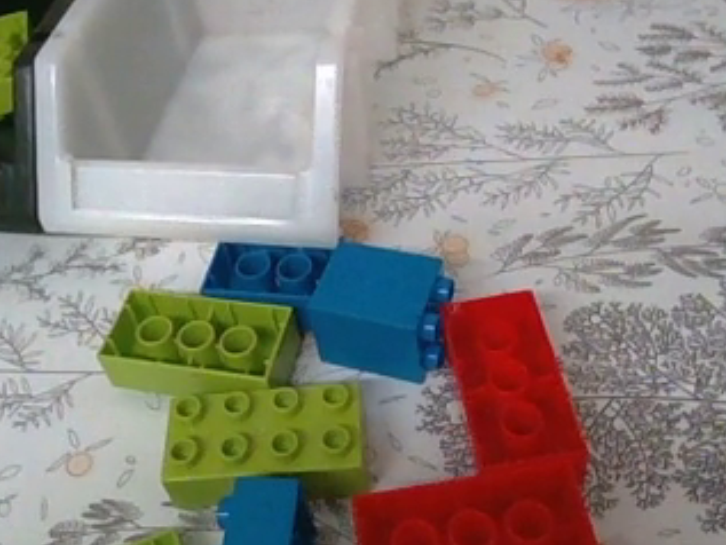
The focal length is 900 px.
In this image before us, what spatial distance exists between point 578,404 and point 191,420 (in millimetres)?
127

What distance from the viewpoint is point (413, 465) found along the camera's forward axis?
292mm

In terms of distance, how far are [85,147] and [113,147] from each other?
0.92 inches

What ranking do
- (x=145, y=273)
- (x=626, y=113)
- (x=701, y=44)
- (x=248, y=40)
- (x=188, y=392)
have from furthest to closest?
(x=248, y=40) → (x=701, y=44) → (x=626, y=113) → (x=145, y=273) → (x=188, y=392)

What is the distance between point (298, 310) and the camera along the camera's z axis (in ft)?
1.033

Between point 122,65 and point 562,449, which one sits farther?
point 122,65

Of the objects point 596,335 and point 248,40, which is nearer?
point 596,335

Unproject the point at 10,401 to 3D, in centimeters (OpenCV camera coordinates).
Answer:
(-13.2, 4.8, 32.7)

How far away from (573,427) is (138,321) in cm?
16.0

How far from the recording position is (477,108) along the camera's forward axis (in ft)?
1.339

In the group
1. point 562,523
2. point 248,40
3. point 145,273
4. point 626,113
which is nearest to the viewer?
point 562,523

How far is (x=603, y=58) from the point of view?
42.1 centimetres

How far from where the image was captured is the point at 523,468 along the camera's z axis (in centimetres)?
26.0

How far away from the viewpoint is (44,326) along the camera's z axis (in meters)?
0.350

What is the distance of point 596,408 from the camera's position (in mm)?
298

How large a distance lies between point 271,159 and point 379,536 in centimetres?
19.5

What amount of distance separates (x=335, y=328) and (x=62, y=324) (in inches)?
4.69

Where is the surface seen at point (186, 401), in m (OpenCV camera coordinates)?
(-0.058, 0.042, 0.291)

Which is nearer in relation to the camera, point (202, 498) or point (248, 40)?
point (202, 498)

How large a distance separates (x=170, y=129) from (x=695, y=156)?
0.232 m

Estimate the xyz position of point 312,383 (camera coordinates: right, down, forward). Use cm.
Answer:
(-1.8, 3.9, 31.6)

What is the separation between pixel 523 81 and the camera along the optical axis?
0.417m

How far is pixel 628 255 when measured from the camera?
0.340 metres
